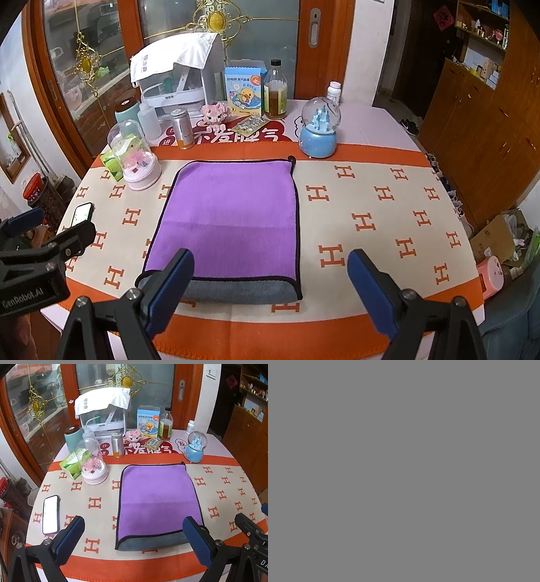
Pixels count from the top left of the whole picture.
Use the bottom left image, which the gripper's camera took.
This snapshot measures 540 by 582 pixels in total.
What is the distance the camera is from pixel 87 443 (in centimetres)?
35.6

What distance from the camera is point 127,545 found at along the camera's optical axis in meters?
0.275

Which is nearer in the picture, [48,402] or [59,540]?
[59,540]

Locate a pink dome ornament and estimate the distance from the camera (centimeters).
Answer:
(93, 467), 41.6 centimeters

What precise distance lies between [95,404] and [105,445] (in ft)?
0.779

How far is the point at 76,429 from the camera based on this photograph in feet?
1.713

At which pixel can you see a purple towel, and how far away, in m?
(157, 495), 0.401 m

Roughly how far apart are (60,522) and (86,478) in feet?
0.638

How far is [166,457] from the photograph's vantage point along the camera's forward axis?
55.3 cm

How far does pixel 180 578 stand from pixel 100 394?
79.9 centimetres

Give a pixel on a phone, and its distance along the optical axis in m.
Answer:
[51,514], 0.334 m

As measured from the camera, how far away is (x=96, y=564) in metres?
0.244

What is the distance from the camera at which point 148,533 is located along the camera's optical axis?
1.016 ft

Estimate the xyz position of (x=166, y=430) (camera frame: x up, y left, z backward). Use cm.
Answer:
(24.0, -18.1, -60.6)

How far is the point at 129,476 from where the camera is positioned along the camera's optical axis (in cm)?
46.1

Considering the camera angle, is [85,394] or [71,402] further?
[71,402]

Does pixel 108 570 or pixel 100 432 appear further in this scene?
pixel 100 432

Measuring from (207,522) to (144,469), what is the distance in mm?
324

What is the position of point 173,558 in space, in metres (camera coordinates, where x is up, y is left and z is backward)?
(-0.243, -0.117, -0.255)

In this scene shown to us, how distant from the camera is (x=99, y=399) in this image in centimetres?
48.1
